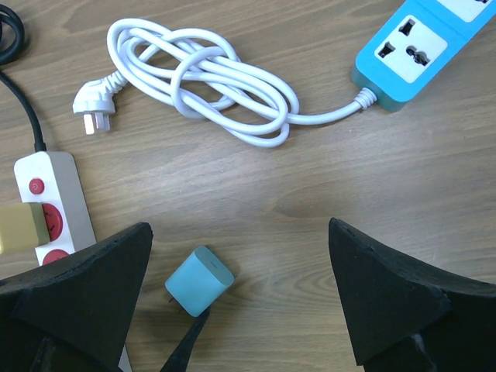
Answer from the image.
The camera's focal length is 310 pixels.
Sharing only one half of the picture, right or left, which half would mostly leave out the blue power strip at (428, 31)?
Left
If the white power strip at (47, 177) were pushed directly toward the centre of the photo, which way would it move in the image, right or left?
Right
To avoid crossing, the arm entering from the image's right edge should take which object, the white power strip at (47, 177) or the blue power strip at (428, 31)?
The blue power strip
